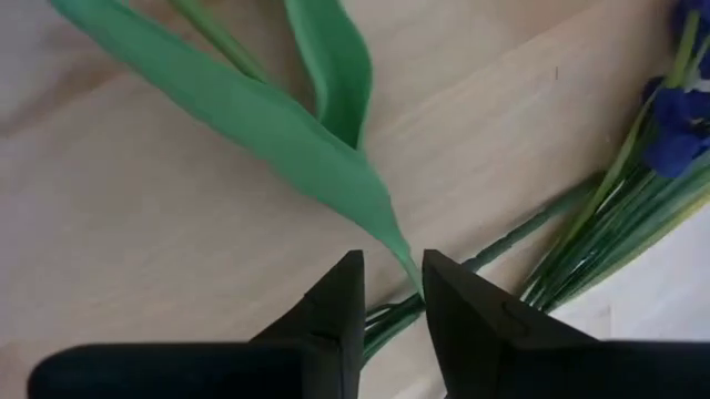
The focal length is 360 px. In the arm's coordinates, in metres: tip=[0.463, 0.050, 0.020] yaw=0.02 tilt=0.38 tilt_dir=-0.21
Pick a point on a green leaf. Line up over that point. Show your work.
Green leaf: at (256, 111)
Going straight down, the gripper lands at: (362, 228)
Error right in the image ≈ -0.034 m
Error up in the image ≈ 0.048 m
Image right, in the arm's axes = (cos(yaw), sin(yaw)) = (cos(0.02), sin(0.02)) = (1.000, 0.020)
Image up, in the arm's axes = (-sin(yaw), cos(yaw)) = (-0.020, 1.000)
Move = error right * image right + error up * image up = -0.034 * (1.000, 0.020) + 0.048 * (-0.020, 1.000) = (-0.035, 0.047) m
New position = tip + move = (0.463, 0.050) + (-0.035, 0.047) = (0.428, 0.097) m
Length of the move = sqrt((-0.035)^2 + 0.047^2) = 0.059 m
Lined up already (within 0.02 m)? 0.059 >= 0.02, so no
